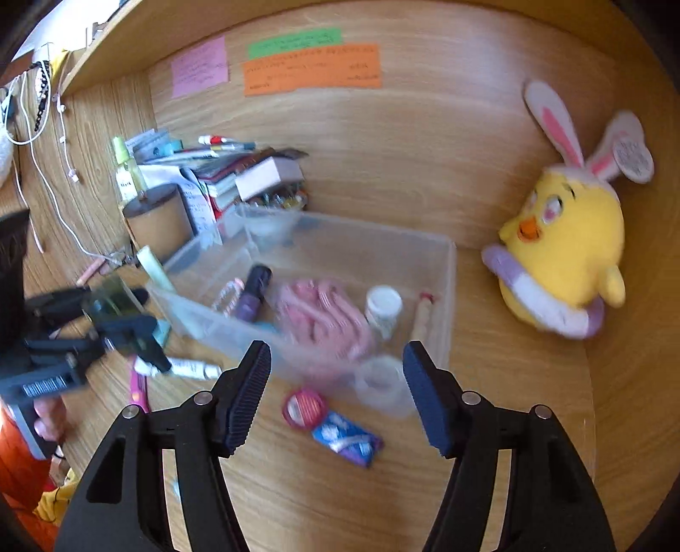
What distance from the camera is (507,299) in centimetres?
23.8

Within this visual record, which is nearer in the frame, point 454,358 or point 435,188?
point 454,358

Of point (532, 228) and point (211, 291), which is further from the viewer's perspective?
point (211, 291)

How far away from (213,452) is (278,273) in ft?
0.916

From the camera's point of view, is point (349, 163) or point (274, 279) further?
point (349, 163)

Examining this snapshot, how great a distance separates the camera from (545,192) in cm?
18.6

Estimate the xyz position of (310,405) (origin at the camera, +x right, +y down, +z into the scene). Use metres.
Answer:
(-0.020, 0.097, 0.189)

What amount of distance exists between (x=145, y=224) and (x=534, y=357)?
1.599ft

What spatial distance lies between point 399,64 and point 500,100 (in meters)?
0.129

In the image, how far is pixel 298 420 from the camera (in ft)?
0.592

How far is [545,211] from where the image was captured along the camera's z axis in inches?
7.21

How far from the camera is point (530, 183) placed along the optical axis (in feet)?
0.837

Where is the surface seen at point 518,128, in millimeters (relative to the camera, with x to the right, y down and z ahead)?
(223, -187, 219)

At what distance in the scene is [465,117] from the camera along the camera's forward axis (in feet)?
0.798

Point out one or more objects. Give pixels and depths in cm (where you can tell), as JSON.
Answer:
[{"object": "bin", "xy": [442, 297]}, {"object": "pink round tin", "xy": [304, 407], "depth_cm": 18.7}, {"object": "rope", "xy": [327, 314]}, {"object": "small packet", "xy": [349, 437], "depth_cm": 17.1}]

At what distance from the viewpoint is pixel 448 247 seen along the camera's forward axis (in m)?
0.236

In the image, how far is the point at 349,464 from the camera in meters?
0.161
